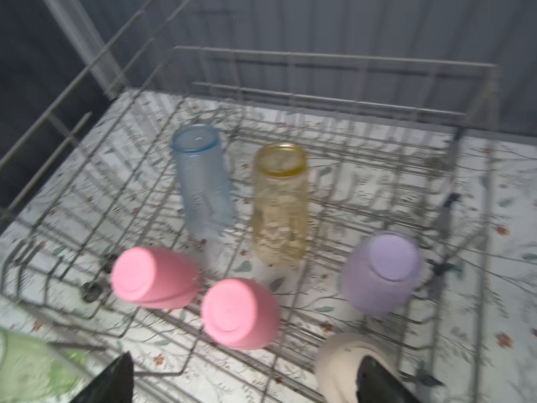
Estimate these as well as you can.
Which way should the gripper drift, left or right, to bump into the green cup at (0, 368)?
Left
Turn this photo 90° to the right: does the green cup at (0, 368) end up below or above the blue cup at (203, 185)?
Above
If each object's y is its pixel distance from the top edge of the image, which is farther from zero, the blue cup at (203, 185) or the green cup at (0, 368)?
The green cup
